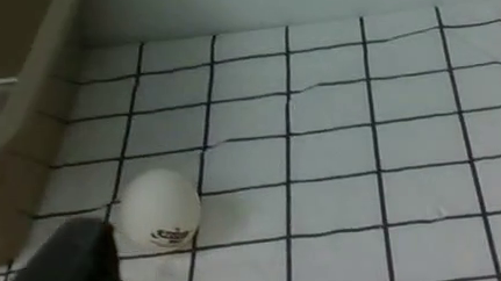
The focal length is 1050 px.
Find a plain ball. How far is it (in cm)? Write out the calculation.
Pixel: (159, 200)
Edge pixels: (121, 203), (199, 214)
Size in pixels = sqrt((199 - 121)^2 + (214 - 203)^2) = 79 px
Actual size ≈ 3.9 cm
Distance from the camera = focal length * actual size / size in pixels = 1050 * 3.9 / 79 = 51.8 cm
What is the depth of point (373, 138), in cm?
58.1
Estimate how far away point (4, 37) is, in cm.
69.1
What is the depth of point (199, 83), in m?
0.657
